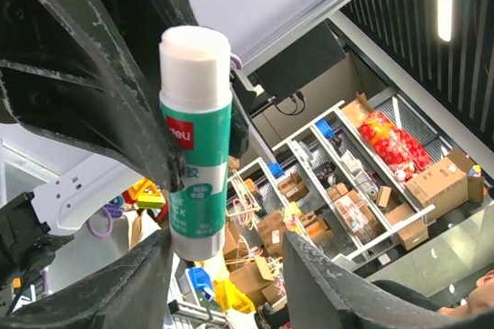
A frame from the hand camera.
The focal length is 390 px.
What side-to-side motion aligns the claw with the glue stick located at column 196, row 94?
Left: 0.6 cm.
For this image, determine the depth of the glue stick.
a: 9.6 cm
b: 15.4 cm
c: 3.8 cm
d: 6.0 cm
a: 9.6 cm
